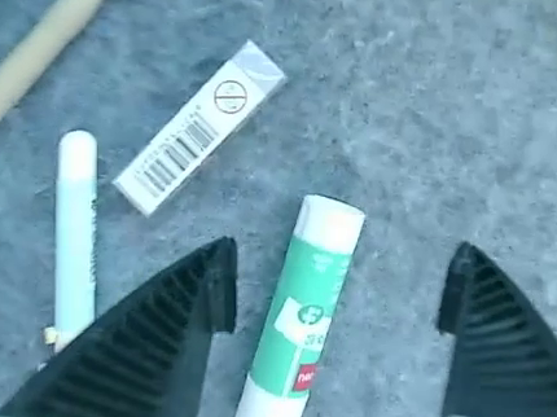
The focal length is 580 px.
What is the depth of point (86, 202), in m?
0.185
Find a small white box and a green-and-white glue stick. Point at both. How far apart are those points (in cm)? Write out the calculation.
Small white box: at (198, 130), depth ≈ 17.5 cm
Green-and-white glue stick: at (297, 334), depth ≈ 17.5 cm
Offset in the image plane ≈ 6.8 cm
Depth offset = 17.5 − 17.5 = 0.0 cm
Straight-line distance = √(offset in the image plane² + depth offset²) = √(6.8² + 0.0²) = 6.8 cm
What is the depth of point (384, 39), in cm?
18.8
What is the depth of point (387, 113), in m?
0.189
